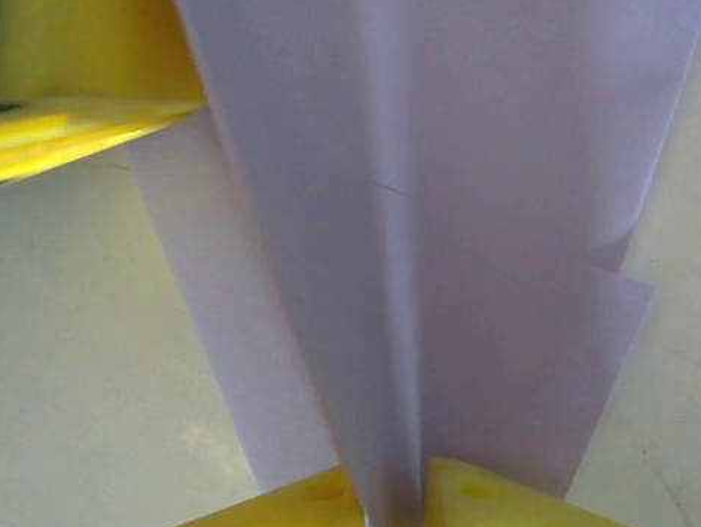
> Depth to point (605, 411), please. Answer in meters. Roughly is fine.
Its depth is about 0.09m.
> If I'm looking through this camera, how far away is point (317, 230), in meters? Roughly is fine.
0.10m or so.
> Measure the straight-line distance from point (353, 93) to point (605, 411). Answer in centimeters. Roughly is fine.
Approximately 7cm.
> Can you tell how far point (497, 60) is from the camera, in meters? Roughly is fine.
Approximately 0.09m.
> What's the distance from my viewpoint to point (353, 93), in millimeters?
The depth is 102mm.
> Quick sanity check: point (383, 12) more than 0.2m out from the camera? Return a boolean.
false
